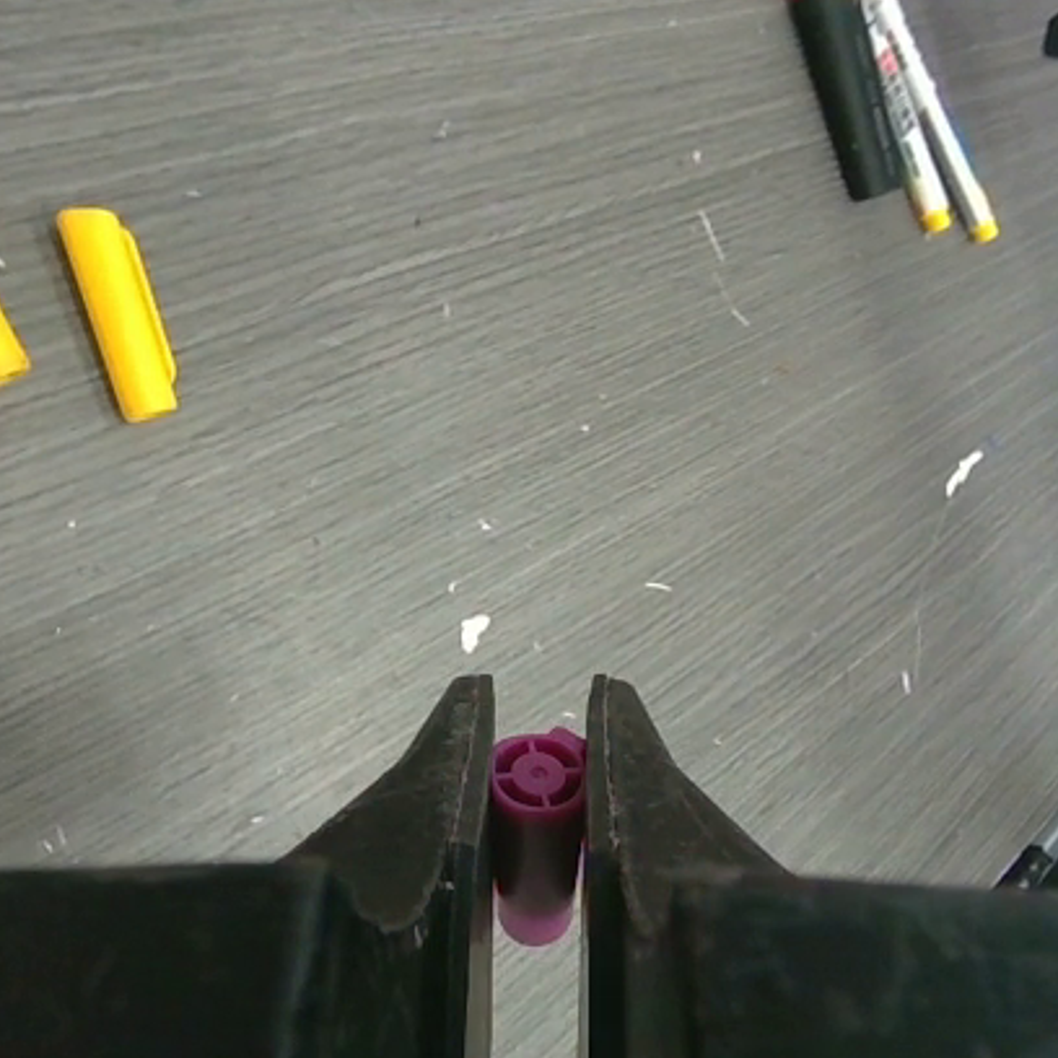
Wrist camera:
Along its longest axis, the yellow cap @ (105,258) measures 4 cm.
Seen from the camera, the orange-tipped black pen lies at a depth of 34 cm.
The Euclidean distance from the orange-tipped black pen @ (831,19) to the yellow cap @ (105,258) measures 27 cm.
